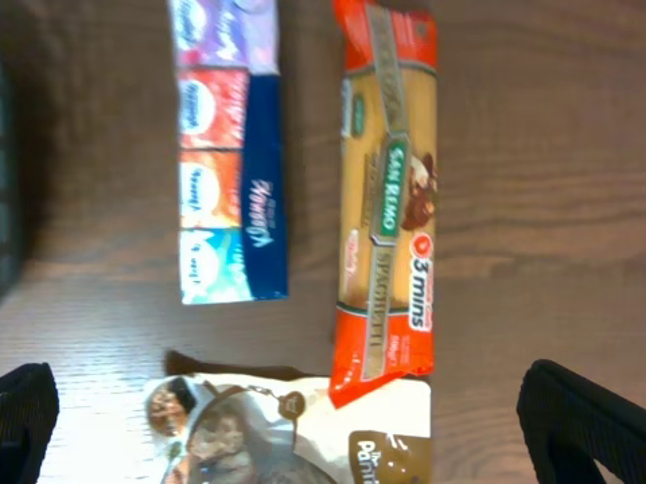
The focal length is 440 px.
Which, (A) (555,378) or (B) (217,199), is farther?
(B) (217,199)

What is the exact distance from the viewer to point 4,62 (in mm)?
317

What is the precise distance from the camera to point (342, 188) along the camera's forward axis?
1.170ft

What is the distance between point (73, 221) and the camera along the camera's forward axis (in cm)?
33.0

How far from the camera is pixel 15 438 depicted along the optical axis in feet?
0.261

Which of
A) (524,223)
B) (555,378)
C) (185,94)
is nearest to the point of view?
(555,378)

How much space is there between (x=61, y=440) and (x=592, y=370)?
1.521 feet

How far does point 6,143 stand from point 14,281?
0.357 feet

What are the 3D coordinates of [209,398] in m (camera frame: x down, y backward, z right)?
(0.125, -0.342, -0.091)

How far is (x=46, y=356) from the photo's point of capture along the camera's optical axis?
33.1 centimetres

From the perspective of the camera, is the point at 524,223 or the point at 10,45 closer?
the point at 10,45

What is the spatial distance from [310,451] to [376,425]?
5.9 cm

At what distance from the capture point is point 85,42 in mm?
326

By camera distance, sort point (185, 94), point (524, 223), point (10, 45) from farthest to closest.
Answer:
point (524, 223) → point (10, 45) → point (185, 94)

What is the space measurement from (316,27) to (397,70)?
86 mm

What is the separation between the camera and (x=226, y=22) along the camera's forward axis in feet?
0.946

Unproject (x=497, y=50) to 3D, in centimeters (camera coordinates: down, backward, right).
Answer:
(-16.5, -38.4, 14.9)

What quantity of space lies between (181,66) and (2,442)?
0.867 feet

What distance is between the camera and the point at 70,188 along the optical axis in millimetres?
329

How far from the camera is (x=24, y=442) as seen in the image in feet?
0.274

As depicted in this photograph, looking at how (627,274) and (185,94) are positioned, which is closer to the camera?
(185,94)

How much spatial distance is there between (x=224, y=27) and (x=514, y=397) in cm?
38.6

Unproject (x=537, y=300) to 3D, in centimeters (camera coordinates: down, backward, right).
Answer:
(5.2, -40.0, 18.9)
